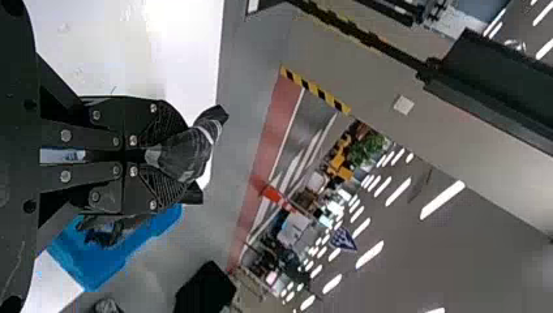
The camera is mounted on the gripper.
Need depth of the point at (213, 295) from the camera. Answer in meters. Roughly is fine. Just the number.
4.28
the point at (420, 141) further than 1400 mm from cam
Yep.
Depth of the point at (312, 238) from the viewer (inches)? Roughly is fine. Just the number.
371
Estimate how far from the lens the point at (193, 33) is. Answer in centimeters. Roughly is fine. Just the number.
48
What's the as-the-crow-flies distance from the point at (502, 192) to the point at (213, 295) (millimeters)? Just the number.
3908
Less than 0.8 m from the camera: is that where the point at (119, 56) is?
Yep.
